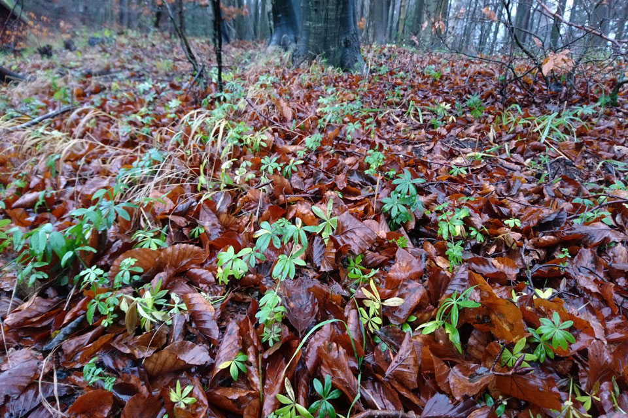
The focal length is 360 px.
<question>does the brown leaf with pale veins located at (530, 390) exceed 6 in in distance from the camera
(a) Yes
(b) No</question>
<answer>(a)</answer>
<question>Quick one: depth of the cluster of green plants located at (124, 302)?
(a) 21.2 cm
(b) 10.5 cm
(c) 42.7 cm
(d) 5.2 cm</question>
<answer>(c)</answer>
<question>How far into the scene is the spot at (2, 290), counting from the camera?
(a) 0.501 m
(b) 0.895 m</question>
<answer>(a)</answer>
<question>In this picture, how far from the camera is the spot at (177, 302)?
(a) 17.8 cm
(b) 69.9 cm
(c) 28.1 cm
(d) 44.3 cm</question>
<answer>(d)</answer>
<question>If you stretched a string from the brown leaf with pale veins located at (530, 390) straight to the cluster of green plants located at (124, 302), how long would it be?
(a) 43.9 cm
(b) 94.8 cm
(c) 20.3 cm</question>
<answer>(a)</answer>
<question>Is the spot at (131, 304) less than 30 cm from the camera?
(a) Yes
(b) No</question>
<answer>(b)</answer>
